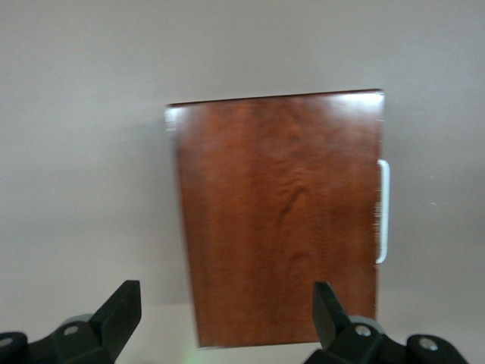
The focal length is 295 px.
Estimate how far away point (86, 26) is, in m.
0.530
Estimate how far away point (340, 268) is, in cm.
39.5
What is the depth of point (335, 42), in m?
0.533
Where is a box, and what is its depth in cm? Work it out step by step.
Pixel: (280, 220)
Edge pixels: (273, 97), (290, 343)
Apparent size = sqrt((290 - 273)^2 + (343 - 97)^2) = 247 px
Physical size: about 34.0 cm
Depth = focal length * physical size / apparent size = 295 * 34.0 / 247 = 40.6 cm
